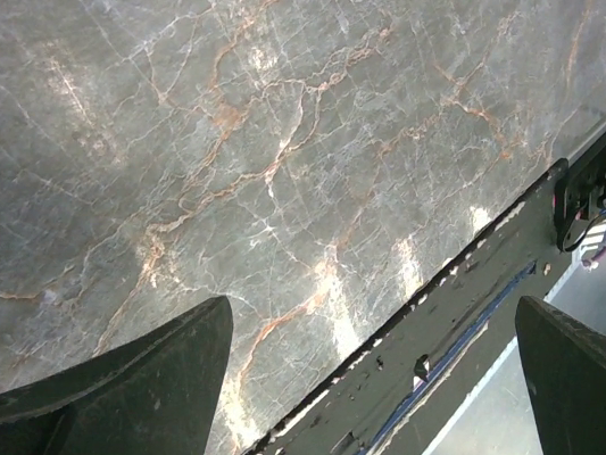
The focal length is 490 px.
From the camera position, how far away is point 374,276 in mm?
251

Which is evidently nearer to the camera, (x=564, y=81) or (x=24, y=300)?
(x=24, y=300)

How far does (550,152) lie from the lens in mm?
360

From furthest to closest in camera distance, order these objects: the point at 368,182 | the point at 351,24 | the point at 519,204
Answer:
the point at 519,204 > the point at 368,182 > the point at 351,24

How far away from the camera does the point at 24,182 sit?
14.4 cm

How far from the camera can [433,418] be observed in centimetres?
32.2

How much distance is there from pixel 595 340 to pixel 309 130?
0.450 ft

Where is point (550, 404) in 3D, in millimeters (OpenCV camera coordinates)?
(60, 43, 109)

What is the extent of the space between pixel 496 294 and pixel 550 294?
0.361ft

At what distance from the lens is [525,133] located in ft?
1.069

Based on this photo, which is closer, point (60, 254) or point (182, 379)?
point (182, 379)

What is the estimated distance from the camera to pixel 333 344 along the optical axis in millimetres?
240

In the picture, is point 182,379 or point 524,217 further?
point 524,217

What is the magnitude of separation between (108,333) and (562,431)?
5.40 inches

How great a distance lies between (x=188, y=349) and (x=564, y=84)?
1.149 feet

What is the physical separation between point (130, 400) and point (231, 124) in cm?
10.9

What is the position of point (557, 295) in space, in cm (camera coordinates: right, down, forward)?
(24.3, 6.5, 43.6)

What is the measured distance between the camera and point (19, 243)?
0.479ft

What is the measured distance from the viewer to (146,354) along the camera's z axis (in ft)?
0.335

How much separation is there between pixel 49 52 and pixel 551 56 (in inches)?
12.32

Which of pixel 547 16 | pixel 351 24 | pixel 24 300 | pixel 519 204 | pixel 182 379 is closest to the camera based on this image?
pixel 182 379

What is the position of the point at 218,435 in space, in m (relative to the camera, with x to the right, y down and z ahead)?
(-0.034, 0.086, 0.206)

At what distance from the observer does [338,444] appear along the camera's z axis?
0.260m
